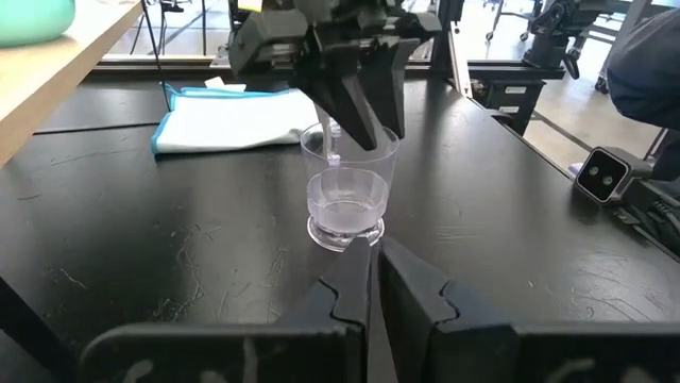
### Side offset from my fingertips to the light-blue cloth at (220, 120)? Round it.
0.17m to the left, approximately.

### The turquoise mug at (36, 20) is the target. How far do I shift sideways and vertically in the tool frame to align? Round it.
Move 0.18m to the left and 0.08m up.

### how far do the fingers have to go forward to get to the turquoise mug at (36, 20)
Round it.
The turquoise mug at (36, 20) is 0.12m ahead.

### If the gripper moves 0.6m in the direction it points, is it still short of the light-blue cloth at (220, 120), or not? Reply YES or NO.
NO

